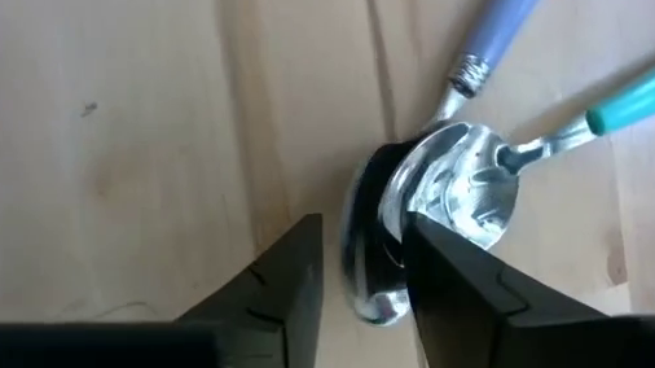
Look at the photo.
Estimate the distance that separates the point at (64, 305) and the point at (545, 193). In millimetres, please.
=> About 152 mm.
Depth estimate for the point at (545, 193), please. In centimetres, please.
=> Estimated at 14.6 cm.
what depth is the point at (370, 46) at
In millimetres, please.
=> 129 mm, roughly.
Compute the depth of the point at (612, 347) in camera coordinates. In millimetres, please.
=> It's about 42 mm away.
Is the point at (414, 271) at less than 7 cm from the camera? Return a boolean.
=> false
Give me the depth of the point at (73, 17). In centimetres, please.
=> About 10.9 cm.
